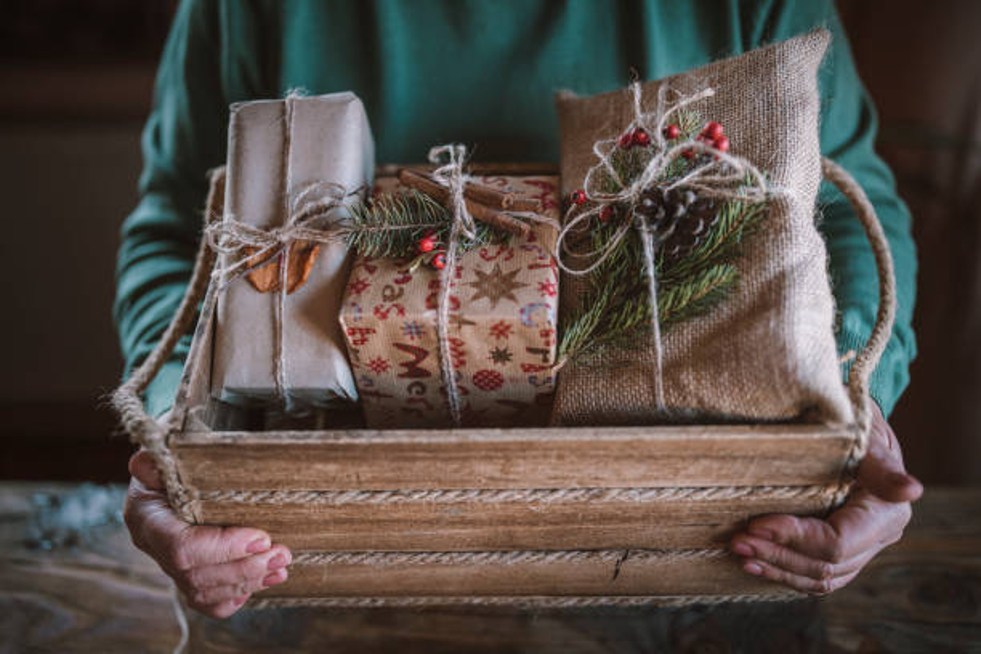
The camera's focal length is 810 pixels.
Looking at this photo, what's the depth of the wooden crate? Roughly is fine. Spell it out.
Forty-five centimetres
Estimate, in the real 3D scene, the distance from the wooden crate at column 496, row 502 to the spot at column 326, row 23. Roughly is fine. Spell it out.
Forty-three centimetres
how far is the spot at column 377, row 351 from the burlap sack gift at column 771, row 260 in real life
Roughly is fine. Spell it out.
Twenty-three centimetres
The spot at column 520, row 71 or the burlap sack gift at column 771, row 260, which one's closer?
The burlap sack gift at column 771, row 260
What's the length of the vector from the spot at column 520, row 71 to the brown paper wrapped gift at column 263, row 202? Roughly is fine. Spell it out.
Twenty-six centimetres
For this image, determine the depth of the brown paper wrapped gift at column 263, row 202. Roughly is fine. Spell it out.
Fifty centimetres
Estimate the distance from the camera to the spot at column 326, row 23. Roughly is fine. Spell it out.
Sixty-seven centimetres
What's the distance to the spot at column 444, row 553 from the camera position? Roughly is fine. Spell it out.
Forty-eight centimetres
